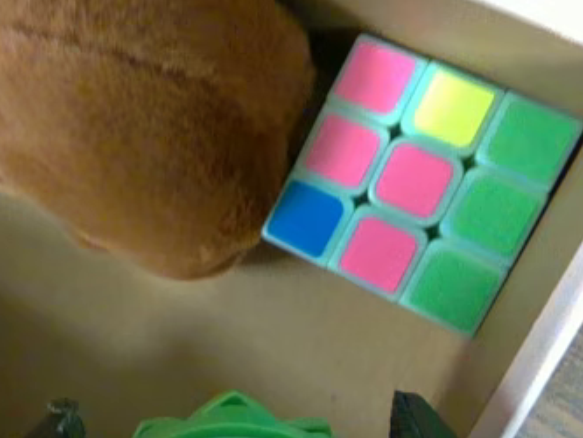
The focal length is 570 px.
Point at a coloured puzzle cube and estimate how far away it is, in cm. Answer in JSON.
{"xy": [435, 155], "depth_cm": 12.1}
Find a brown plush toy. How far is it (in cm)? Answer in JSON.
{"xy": [119, 77], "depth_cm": 10.7}
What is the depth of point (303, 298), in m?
0.187
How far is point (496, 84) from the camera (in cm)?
12.0
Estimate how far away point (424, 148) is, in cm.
12.2
